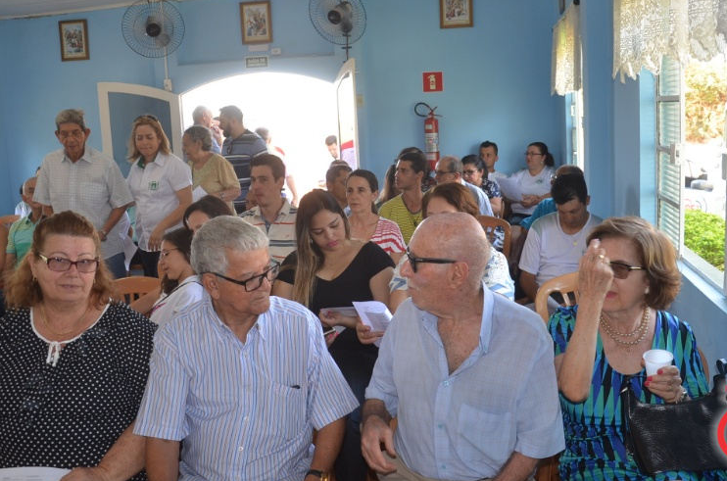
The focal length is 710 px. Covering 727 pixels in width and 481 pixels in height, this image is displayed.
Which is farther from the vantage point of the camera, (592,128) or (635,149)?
(592,128)

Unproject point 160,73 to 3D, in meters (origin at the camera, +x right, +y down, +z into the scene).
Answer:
(-2.53, -2.08, 8.87)

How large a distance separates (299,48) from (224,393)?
23.5 feet

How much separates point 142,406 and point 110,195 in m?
2.90

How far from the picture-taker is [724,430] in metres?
1.77

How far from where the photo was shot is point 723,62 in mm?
2825

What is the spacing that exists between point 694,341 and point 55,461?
1834mm

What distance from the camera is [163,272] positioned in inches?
121

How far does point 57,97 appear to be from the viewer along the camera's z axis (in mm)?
9431

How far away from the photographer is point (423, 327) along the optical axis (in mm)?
1951

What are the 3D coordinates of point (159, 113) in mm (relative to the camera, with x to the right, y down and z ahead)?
(-2432, -1521, 8494)

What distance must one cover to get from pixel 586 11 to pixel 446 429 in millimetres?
3929

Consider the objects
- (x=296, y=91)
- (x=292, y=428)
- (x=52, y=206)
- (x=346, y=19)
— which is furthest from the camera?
(x=296, y=91)

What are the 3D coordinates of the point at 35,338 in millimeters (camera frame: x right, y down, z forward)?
(-963, 287, 2128)

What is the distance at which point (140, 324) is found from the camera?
2.18 meters

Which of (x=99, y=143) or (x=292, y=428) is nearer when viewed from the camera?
(x=292, y=428)

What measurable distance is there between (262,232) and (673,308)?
2.22m

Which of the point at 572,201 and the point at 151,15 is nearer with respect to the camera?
the point at 572,201

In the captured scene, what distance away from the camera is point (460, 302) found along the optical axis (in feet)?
6.20

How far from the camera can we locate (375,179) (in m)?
4.27

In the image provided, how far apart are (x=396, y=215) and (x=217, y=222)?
8.48 feet

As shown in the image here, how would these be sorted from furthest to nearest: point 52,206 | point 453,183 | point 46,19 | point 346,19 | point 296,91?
1. point 296,91
2. point 46,19
3. point 346,19
4. point 52,206
5. point 453,183

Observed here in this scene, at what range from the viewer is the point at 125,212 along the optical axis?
15.7 feet
